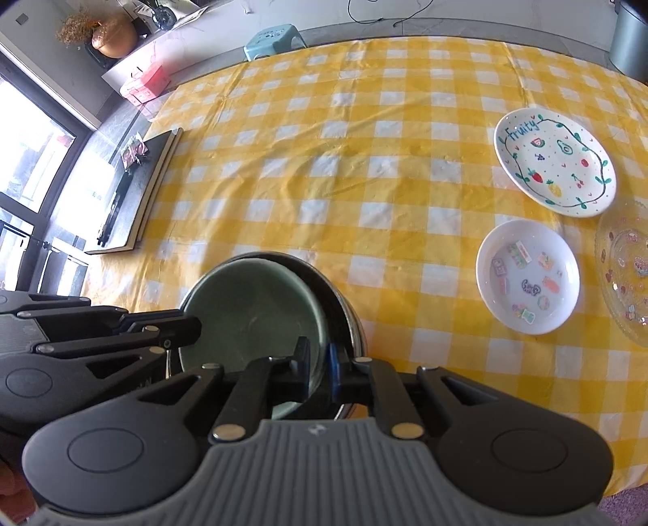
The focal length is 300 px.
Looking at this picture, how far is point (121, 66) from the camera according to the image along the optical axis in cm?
140.4

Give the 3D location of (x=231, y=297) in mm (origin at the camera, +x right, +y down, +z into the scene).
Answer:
(-52, 15, 174)

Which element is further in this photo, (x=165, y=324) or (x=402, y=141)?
(x=402, y=141)

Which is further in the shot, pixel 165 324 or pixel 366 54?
pixel 366 54

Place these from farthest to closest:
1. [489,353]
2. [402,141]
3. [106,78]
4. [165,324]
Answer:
[106,78] > [402,141] > [489,353] > [165,324]

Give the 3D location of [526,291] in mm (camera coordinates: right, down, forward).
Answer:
(173, 16, 211)

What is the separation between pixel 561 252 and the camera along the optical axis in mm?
202

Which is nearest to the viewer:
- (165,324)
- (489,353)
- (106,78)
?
(165,324)

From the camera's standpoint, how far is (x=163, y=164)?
16.18 inches

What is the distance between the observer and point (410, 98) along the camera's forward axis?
31.7 centimetres

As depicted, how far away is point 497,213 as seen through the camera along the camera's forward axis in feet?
0.80

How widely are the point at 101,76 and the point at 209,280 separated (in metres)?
2.64

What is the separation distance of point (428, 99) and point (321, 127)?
138mm

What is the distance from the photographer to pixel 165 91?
4.819 feet

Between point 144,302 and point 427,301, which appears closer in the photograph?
point 427,301

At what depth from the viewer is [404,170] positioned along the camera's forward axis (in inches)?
11.30

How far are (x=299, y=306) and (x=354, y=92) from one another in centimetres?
32.0

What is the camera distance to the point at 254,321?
0.583 ft

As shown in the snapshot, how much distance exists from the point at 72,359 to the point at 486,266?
27.5cm

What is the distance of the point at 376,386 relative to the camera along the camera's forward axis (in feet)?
0.26

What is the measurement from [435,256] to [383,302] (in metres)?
0.06

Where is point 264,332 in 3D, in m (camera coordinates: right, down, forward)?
(-0.033, 0.035, 0.176)

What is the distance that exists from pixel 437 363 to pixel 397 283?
0.08 meters
